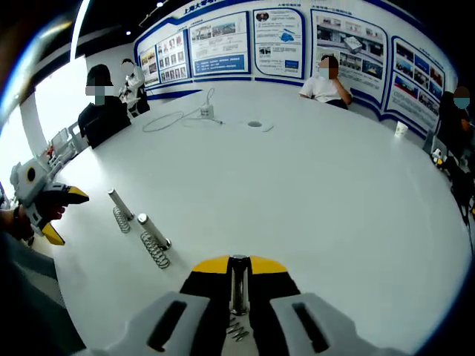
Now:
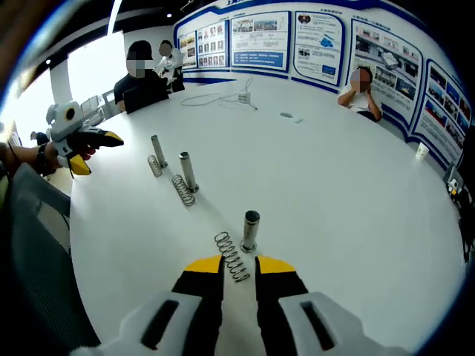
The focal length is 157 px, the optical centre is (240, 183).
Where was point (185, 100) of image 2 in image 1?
[147, 125]
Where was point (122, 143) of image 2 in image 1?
[87, 199]
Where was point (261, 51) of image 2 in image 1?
[222, 56]
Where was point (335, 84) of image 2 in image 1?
[299, 77]
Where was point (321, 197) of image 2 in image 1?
[309, 225]
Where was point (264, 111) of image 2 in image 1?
[230, 124]
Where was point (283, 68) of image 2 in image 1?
[246, 70]
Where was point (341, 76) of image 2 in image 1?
[304, 68]
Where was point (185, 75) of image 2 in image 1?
[148, 93]
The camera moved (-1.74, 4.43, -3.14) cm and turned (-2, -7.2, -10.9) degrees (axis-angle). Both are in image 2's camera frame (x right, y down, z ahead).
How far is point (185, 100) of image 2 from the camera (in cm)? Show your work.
In image 1: (147, 125)
Lens distortion: too large to triangulate
Depth by eye ≈ 56.5 cm
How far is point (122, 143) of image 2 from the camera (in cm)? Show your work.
In image 1: (87, 199)
Lens distortion: too large to triangulate
Depth by eye ≈ 21.5 cm
